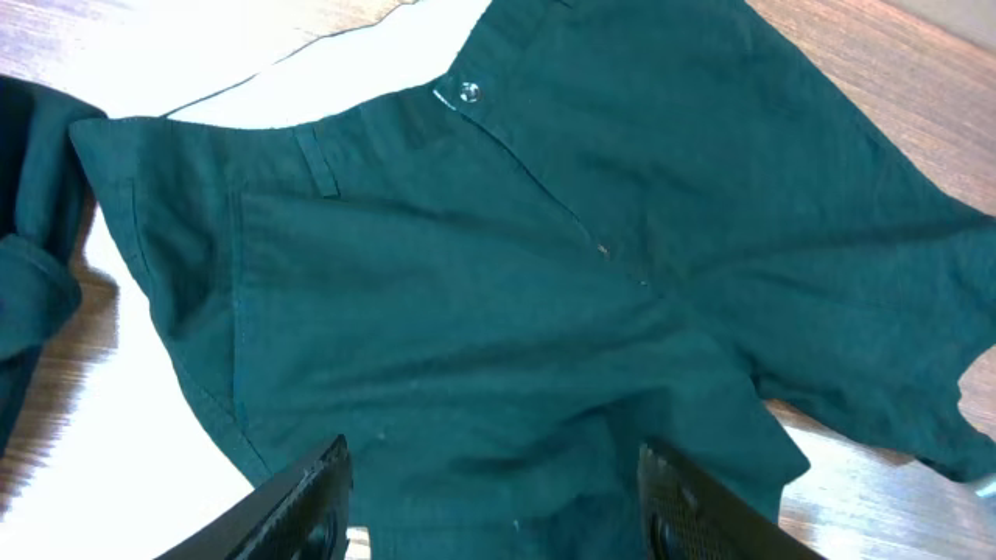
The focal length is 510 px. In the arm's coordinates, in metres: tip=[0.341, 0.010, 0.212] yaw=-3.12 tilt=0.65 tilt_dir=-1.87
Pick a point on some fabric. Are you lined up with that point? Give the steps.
Fabric: pixel (42, 187)
Where the gripper would land if it went straight down: (410, 392)
Gap right in the picture ≈ -0.192 m
Gap up in the picture ≈ 0.103 m
Picture right, in the arm's axes = (cos(yaw), sin(yaw)) = (cos(-3.12), sin(-3.12)) = (-1.000, -0.022)
Picture up, in the arm's axes = (-sin(yaw), cos(yaw)) = (0.022, -1.000)
Move = gap right * picture right + gap up * picture up = -0.192 * (-1.000, -0.022) + 0.103 * (0.022, -1.000) = (0.194, -0.099) m
Target = tip + move = (0.341, 0.010) + (0.194, -0.099) = (0.535, -0.089) m
Length of the move = sqrt(0.194^2 + (-0.099)^2) = 0.218 m
Lined up (within 0.02 m)? 0.218 >= 0.02, so no
